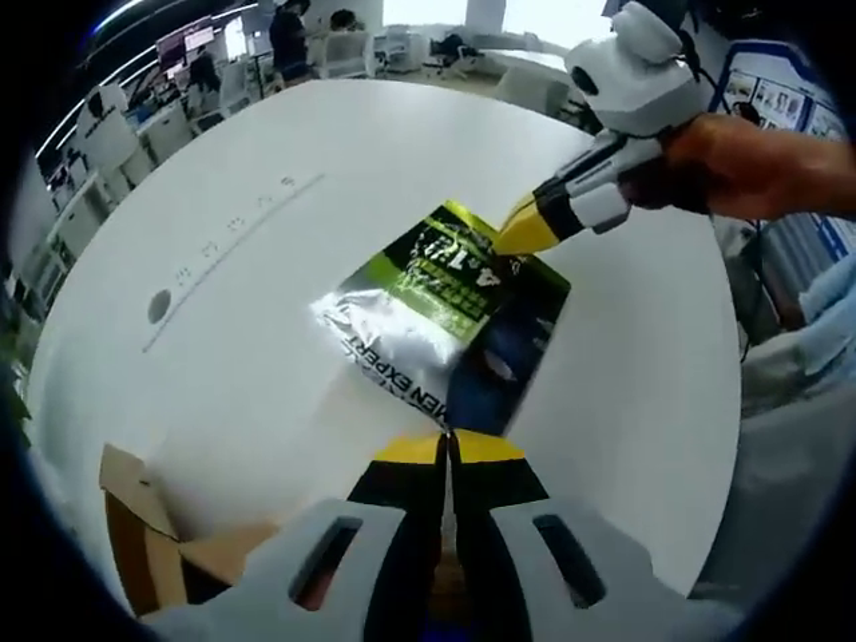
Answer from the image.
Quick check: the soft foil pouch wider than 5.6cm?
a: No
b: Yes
b
